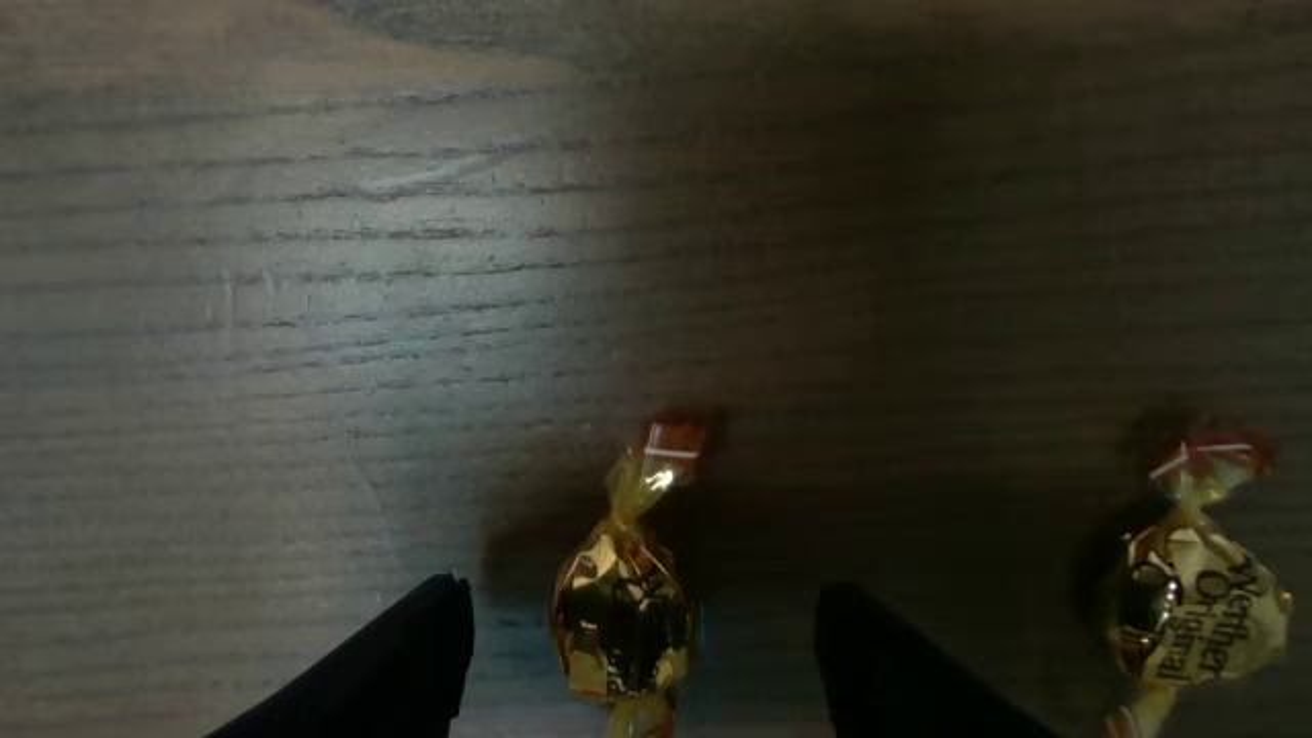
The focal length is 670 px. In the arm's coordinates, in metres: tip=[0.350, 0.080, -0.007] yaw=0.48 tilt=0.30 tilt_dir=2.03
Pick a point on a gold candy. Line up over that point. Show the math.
Gold candy: at (620, 603)
Spot straight below the gripper: (654, 567)
Offset right in the picture ≈ -0.004 m
Offset up in the picture ≈ 0.004 m
Picture right, in the arm's axes = (cos(yaw), sin(yaw)) = (cos(0.48), sin(0.48)) = (0.887, 0.462)
Picture up, in the arm's axes = (-sin(yaw), cos(yaw)) = (-0.462, 0.887)
Move = offset right × picture right + offset up × picture up = -0.004 × (0.887, 0.462) + 0.004 × (-0.462, 0.887) = (-0.005, 0.002) m
Goal = tip + move = (0.350, 0.080) + (-0.005, 0.002) = (0.345, 0.082) m
Distance to move = √((-0.005)² + 0.002²) = 0.005 m
Lined up before moving (within 0.02 m)? 0.005 < 0.02, so yes
